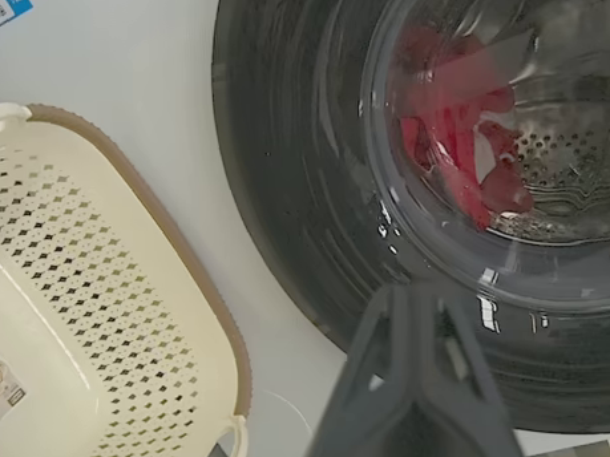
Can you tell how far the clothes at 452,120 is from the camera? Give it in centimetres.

about 49.7 cm

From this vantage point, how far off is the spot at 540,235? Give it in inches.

about 19.5 in

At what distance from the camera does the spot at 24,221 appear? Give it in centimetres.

about 54.3 cm

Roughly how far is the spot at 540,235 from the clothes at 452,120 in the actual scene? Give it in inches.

about 4.6 in

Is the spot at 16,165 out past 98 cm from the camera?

no

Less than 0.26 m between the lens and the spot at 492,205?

no

